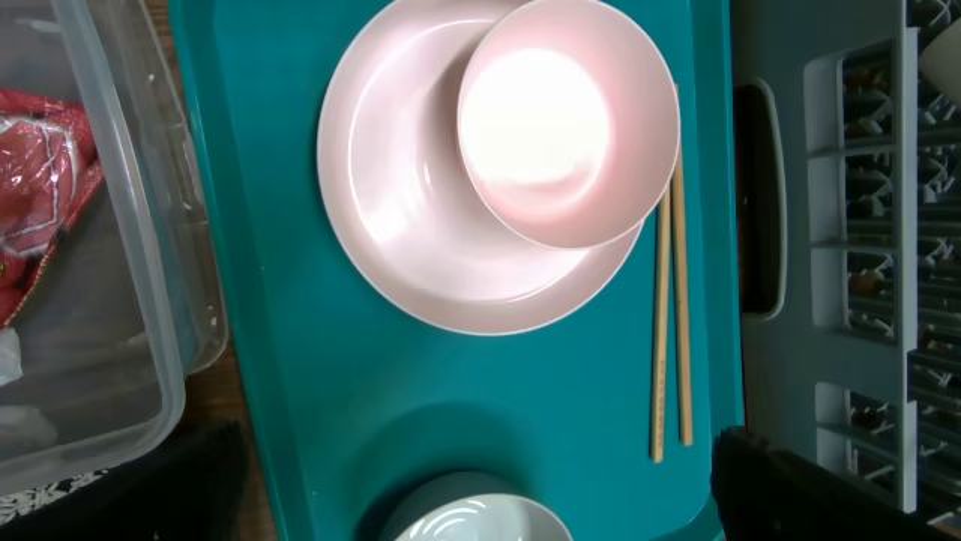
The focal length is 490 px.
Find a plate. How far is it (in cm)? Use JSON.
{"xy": [482, 283], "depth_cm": 27.7}
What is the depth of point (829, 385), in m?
0.295
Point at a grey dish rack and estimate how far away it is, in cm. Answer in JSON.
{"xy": [849, 158], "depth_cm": 26.4}
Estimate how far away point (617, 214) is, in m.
0.266
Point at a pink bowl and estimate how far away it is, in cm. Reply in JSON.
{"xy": [568, 117], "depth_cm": 27.9}
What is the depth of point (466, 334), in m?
0.285
